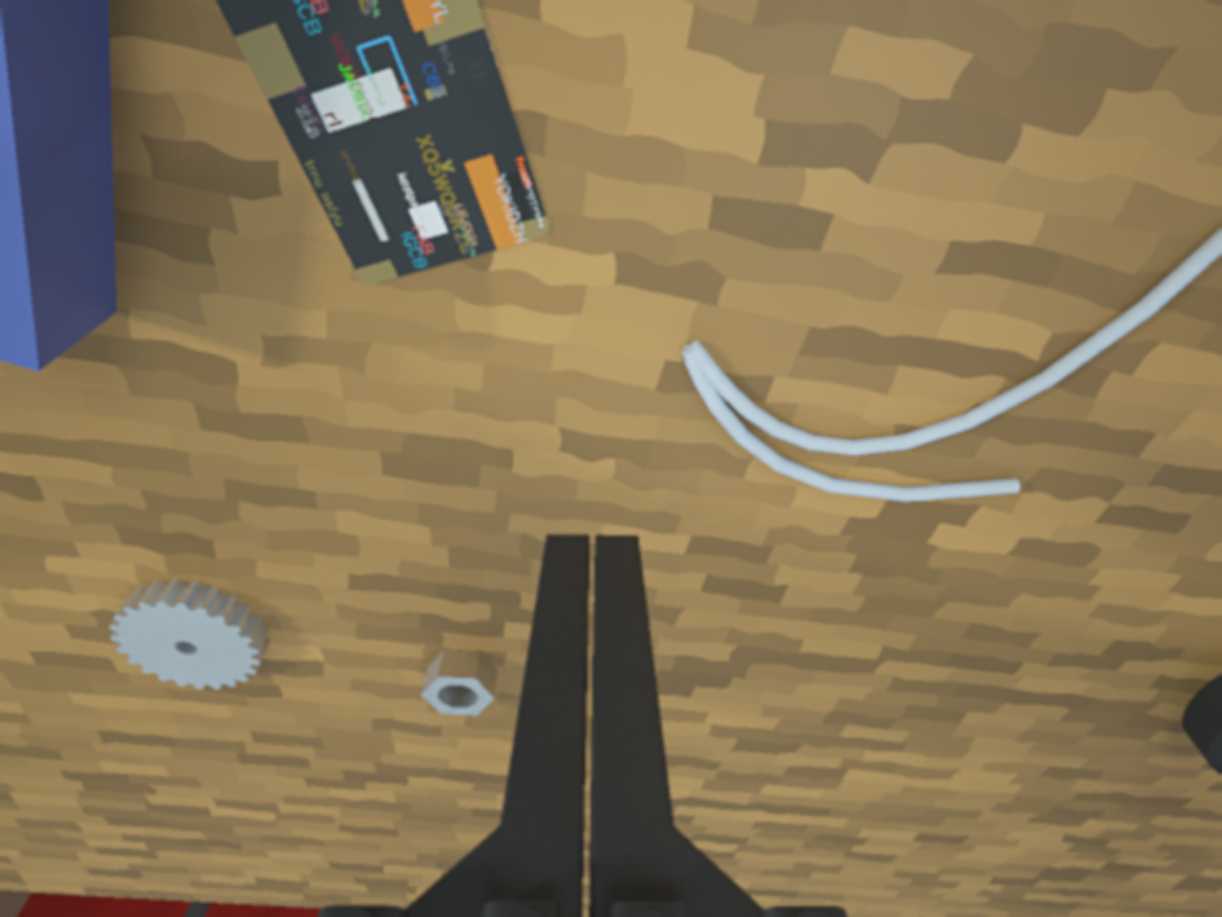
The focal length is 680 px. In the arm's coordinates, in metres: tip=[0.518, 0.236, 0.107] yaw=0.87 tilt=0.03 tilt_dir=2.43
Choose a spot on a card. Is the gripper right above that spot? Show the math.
Card: pixel (396, 127)
Spot straight below the gripper: (596, 311)
Error right in the picture ≈ -0.049 m
Error up in the picture ≈ 0.047 m
Picture right, in the arm's axes = (cos(yaw), sin(yaw)) = (cos(0.87), sin(0.87)) = (0.645, 0.764)
Picture up, in the arm's axes = (-sin(yaw), cos(yaw)) = (-0.764, 0.645)
Move = error right × picture right + error up × picture up = -0.049 × (0.645, 0.764) + 0.047 × (-0.764, 0.645) = (-0.068, -0.007) m
New position = tip + move = (0.518, 0.236) + (-0.068, -0.007) = (0.450, 0.229) m
Length of the move = √((-0.068)² + (-0.007)²) = 0.068 m
Lined up (within 0.02 m)? 0.068 ≥ 0.02, so no
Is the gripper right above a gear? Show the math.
Gear: pixel (189, 635)
Spot straight below the gripper: (596, 311)
Error right in the picture ≈ -0.152 m
Error up in the picture ≈ -0.131 m
Picture right, in the arm's axes = (cos(yaw), sin(yaw)) = (cos(0.87), sin(0.87)) = (0.645, 0.764)
Picture up, in the arm's axes = (-sin(yaw), cos(yaw)) = (-0.764, 0.645)
Move = error right × picture right + error up × picture up = -0.152 × (0.645, 0.764) + (-0.131) × (-0.764, 0.645) = (0.002, -0.201) m
New position = tip + move = (0.518, 0.236) + (0.002, -0.201) = (0.520, 0.035) m
Length of the move = √(0.002² + (-0.201)²) = 0.201 m
Lined up (within 0.02 m)? 0.201 ≥ 0.02, so no
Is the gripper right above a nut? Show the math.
Nut: pixel (464, 673)
Spot straight below the gripper: (596, 311)
Error right in the picture ≈ -0.051 m
Error up in the picture ≈ -0.153 m
Picture right, in the arm's axes = (cos(yaw), sin(yaw)) = (cos(0.87), sin(0.87)) = (0.645, 0.764)
Picture up, in the arm's axes = (-sin(yaw), cos(yaw)) = (-0.764, 0.645)
Move = error right × picture right + error up × picture up = -0.051 × (0.645, 0.764) + (-0.153) × (-0.764, 0.645) = (0.084, -0.138) m
New position = tip + move = (0.518, 0.236) + (0.084, -0.138) = (0.602, 0.098) m
Length of the move = √(0.084² + (-0.138)²) = 0.162 m
Lined up (within 0.02 m)? 0.162 ≥ 0.02, so no
